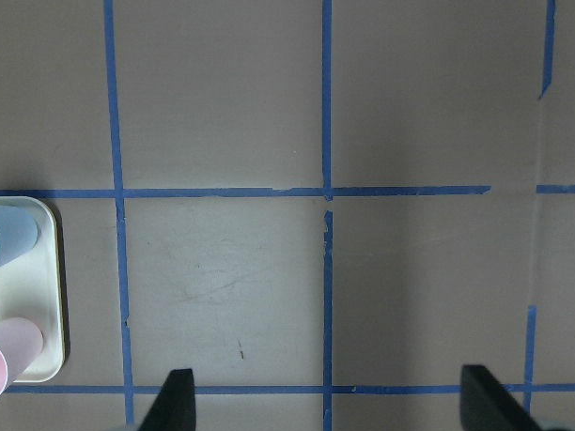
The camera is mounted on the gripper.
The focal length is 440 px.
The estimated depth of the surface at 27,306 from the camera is 52 cm.
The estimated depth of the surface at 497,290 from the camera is 51 cm.
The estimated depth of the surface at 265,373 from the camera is 54 cm.
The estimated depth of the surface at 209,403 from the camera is 55 cm.
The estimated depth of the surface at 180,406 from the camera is 12 cm.
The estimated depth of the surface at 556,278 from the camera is 51 cm.
